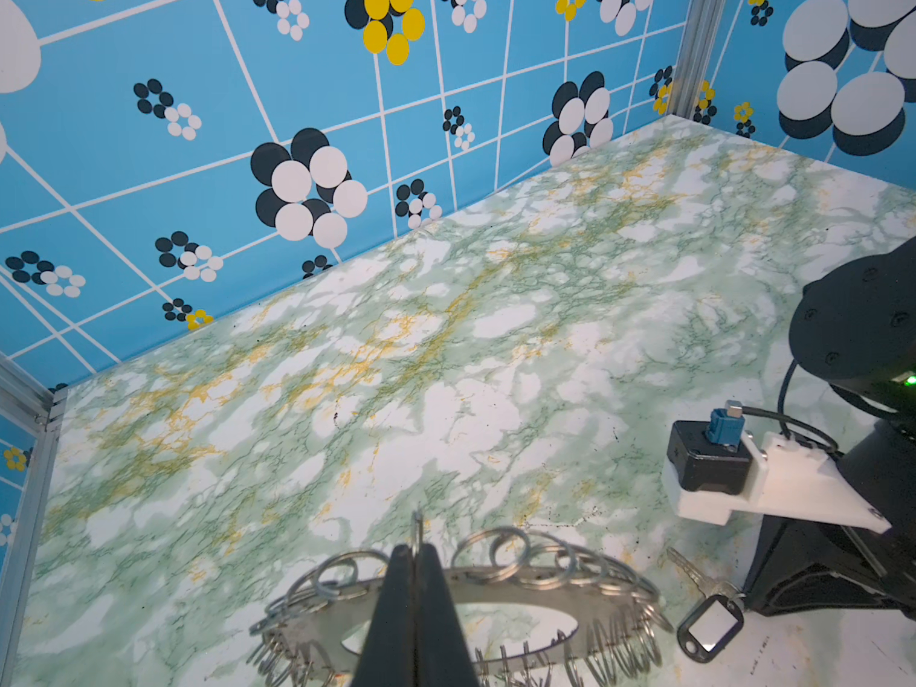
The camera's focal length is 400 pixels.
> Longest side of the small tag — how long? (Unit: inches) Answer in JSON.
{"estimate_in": 1.9}
